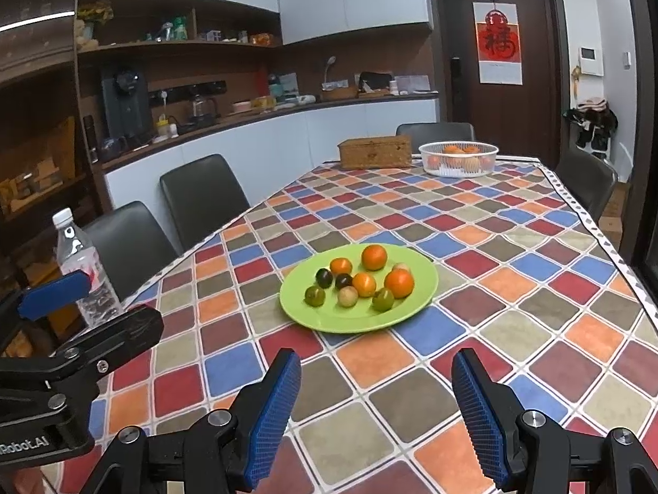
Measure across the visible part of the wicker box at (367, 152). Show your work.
Actual size ~ 25.4 cm
Edge pixels: (340, 154), (411, 151)
Size in pixels = sqrt((411 - 340)**2 + (154 - 151)**2) = 71 px
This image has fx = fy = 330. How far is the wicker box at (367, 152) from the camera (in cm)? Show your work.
Depth = focal length * actual size / size in pixels = 330 * 25.4 / 71 = 118.1 cm
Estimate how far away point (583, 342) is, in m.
0.325
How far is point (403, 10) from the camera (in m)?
1.598
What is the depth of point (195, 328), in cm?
42.1
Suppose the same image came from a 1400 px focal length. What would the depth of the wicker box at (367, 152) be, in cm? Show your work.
Depth = focal length * actual size / size in pixels = 1400 * 25.4 / 71 = 500.8 cm
